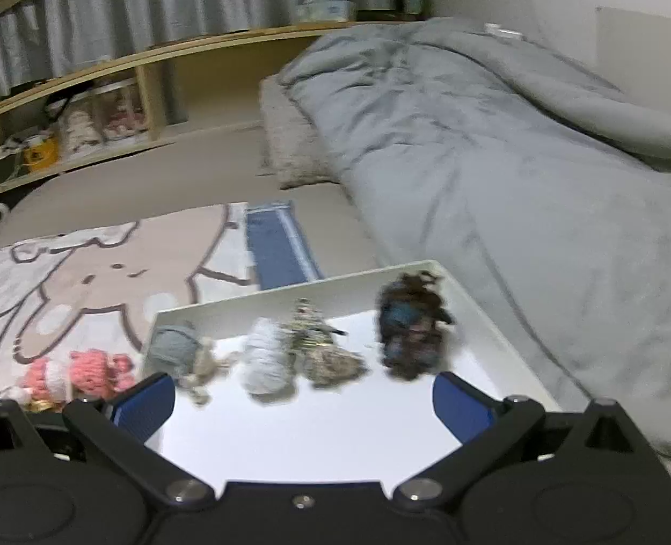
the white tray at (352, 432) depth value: 12.4 in.
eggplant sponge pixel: Not in frame.
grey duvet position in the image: (513, 146)
